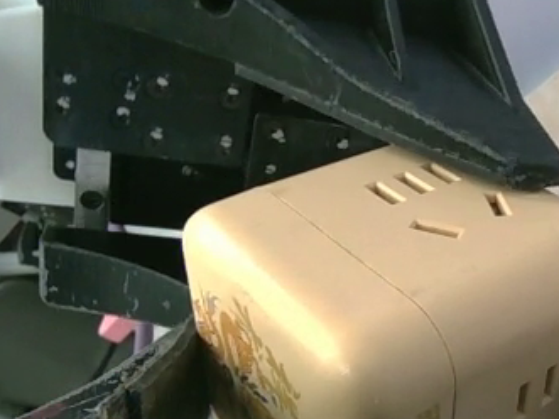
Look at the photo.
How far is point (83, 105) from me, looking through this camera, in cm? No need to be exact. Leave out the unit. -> 20
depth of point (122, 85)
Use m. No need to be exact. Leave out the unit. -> 0.19
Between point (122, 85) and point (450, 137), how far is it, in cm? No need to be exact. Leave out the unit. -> 10
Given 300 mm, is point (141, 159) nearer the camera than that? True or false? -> true
